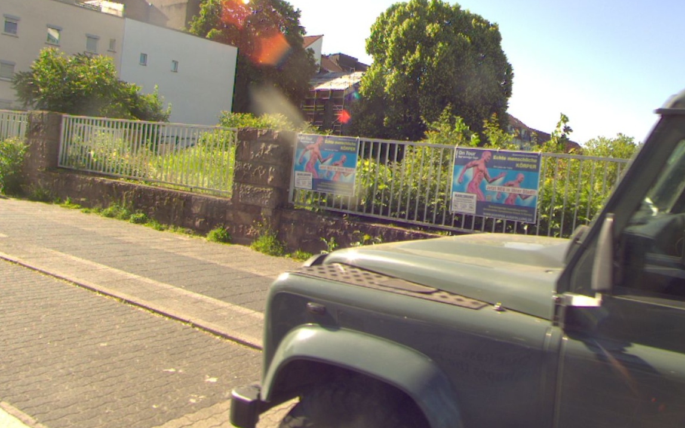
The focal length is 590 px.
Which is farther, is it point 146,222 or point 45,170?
point 45,170

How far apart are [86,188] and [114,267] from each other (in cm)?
573

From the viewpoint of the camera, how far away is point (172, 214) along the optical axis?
10913mm

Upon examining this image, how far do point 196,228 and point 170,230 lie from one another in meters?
0.65

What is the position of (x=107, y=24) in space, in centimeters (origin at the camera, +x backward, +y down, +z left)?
(-5659, -1674, 2119)

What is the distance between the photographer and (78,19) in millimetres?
55170

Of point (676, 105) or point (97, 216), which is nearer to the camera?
point (676, 105)

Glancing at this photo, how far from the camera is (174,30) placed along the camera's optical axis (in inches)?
2362

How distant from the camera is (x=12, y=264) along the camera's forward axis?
286 inches

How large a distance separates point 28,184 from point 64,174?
4.60ft

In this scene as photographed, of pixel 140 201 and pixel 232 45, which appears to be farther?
pixel 232 45

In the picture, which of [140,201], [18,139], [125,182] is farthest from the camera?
[18,139]

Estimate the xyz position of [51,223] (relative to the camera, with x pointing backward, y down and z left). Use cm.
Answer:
(-1047, 13, 474)

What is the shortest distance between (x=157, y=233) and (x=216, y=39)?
2291 inches

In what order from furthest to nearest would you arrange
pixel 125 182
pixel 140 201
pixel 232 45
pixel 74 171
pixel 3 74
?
pixel 232 45 → pixel 3 74 → pixel 74 171 → pixel 125 182 → pixel 140 201

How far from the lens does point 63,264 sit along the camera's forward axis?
7.47 metres

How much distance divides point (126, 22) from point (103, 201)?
50.6 m

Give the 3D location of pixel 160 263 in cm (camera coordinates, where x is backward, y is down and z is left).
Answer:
(-788, 59, 227)

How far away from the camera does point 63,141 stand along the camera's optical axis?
1365 centimetres

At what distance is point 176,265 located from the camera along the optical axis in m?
7.80

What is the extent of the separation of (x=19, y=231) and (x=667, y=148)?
975cm

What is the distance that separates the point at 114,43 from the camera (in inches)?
2253

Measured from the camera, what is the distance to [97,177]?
1279 cm
